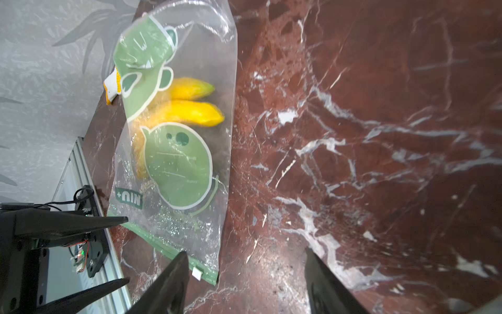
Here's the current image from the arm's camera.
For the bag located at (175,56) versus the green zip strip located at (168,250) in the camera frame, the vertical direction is up.
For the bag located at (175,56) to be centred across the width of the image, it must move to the right.
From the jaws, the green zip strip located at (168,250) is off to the left as seen in the photo.
